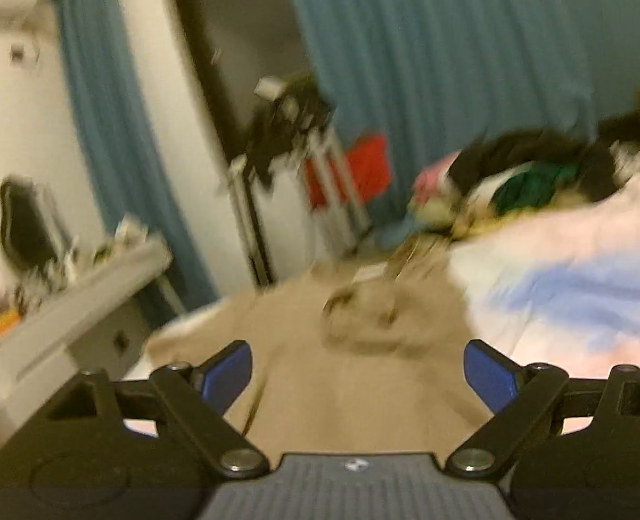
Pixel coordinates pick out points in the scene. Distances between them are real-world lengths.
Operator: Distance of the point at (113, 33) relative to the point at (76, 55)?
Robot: 0.28 m
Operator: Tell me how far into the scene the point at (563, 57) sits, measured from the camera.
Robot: 1.27 m
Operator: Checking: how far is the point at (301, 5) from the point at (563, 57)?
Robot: 1.13 m
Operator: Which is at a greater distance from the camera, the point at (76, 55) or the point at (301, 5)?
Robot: The point at (76, 55)
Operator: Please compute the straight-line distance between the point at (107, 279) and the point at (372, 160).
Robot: 1.18 m
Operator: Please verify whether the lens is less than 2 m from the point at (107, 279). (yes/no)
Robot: Yes
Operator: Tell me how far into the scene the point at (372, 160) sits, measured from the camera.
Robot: 1.32 m
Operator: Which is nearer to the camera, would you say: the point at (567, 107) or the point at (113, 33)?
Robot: The point at (567, 107)
